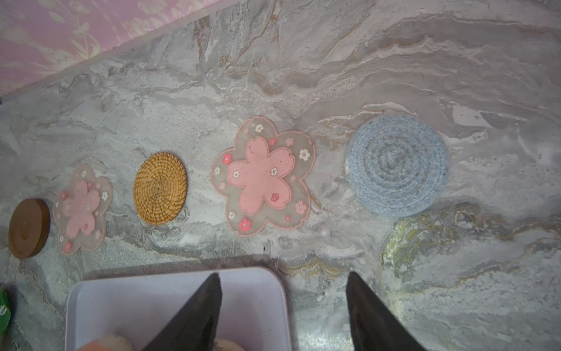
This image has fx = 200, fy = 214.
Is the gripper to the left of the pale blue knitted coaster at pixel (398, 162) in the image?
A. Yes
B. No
A
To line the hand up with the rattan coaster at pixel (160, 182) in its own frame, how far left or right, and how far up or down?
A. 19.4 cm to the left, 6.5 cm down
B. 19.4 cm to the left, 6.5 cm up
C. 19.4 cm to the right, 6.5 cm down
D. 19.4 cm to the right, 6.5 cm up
A
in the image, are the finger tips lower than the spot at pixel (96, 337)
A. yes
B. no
B
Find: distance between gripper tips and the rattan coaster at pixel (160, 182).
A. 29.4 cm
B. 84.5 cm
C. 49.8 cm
A
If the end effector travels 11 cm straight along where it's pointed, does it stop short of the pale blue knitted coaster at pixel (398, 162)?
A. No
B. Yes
B
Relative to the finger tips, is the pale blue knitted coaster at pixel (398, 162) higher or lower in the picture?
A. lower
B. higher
B
